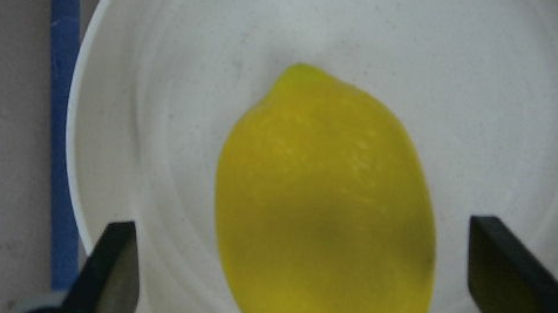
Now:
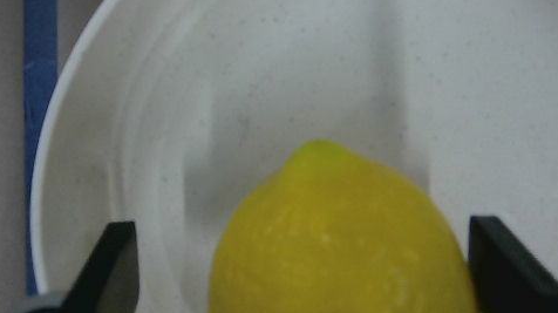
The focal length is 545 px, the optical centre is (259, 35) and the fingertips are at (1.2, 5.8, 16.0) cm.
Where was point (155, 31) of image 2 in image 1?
out of view
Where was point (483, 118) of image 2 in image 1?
[431, 56]
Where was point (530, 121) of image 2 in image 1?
[468, 58]
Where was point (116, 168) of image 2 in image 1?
[132, 105]
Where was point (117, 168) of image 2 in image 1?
[133, 105]
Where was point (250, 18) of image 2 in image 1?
out of view
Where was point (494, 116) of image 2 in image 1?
[439, 54]
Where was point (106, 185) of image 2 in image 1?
[124, 120]
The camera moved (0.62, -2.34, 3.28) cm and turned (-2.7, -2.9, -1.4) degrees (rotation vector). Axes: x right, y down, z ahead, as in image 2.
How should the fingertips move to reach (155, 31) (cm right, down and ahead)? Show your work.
Same point in image 1: out of view, so can't triangulate
Estimated depth ≈ 14.5 cm
Right of the camera = (x - centre x) * depth / focal length = (155 - 259) * 14.5 / 545 = -2.8 cm
Down from the camera = (y - centre y) * depth / focal length = (31 - 35) * 14.5 / 545 = -0.1 cm
From the fingertips = (right, down, depth) - fingertips = (-2.8, -0.1, 14.5) - (1.2, 5.8, 16.0) = (-4.0, -5.9, -1.5) cm
Between the fingers? no
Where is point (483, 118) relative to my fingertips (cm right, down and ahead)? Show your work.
Same point in image 1: (431, 56)
Lens distortion: small
With the camera's turn undone = (431, 56) rotated by (2.7, 2.9, 1.4) degrees = (461, 35)
Parallax in y = 35 - 118 = -83 px
Pixels from centre = 35 - 35 = 0 px
Depth = (focal length * move down - pixels from centre * move ahead) / parallax = (545 * (-2.34) - 0 * 3.28) / (-83) = (-1275.3 - 0) / (-83) = -1275.3 / (-83) = 15.4 cm
Right of the camera = (x - centre x) * depth / focal length = (483 - 259) * 15.4 / 545 = 6.3 cm
Down from the camera = (y - centre y) * depth / focal length = (118 - 35) * 15.4 / 545 = 2.3 cm
From the fingertips = (right, down, depth) - fingertips = (6.3, 2.3, 15.4) - (1.2, 5.8, 16.0) = (5.1, -3.5, -0.6) cm
Between the fingers? no
